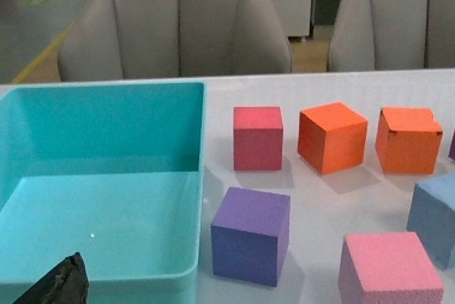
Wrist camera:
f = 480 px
1. Would shifting the gripper to the left, as the camera sees it, shrink its sideways misalignment with the pink cube at column 390, row 285?
a) yes b) no
b
2. If a tool sits on the right side of the pink cube at column 390, row 285 in the camera's view and pushes it sideways, will the pink cube at column 390, row 285 move away from the gripper?
a) no b) yes
a
